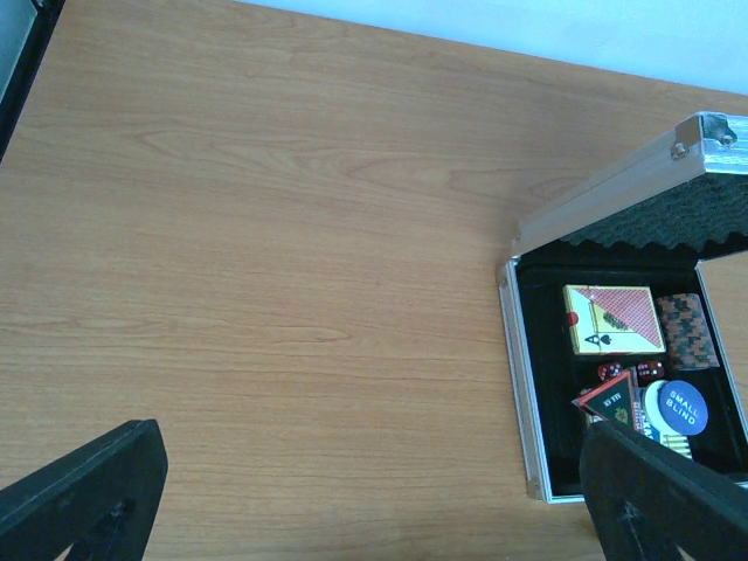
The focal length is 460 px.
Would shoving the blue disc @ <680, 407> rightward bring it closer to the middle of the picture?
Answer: No.
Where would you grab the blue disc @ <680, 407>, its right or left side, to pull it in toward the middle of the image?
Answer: Left.
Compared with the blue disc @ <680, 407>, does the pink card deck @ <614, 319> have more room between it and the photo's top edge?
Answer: No.
